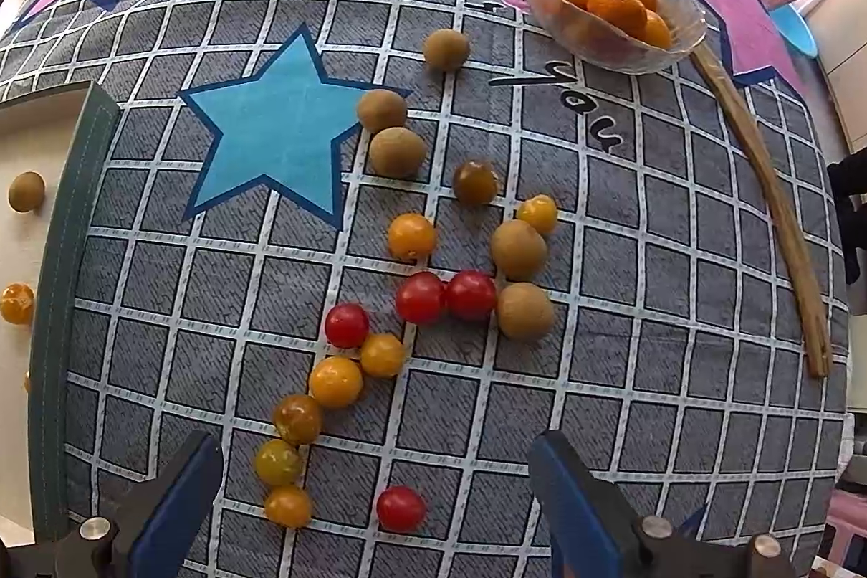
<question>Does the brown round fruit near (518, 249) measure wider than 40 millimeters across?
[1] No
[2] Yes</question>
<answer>[1]</answer>
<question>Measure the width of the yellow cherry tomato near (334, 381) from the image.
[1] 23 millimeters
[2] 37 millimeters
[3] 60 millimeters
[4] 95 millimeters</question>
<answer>[1]</answer>
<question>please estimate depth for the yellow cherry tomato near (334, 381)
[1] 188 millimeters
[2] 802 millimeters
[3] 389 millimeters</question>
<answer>[1]</answer>
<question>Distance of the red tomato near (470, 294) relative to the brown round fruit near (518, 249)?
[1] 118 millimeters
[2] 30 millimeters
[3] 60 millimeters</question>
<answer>[2]</answer>
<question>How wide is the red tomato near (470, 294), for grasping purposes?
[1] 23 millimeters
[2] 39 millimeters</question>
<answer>[1]</answer>
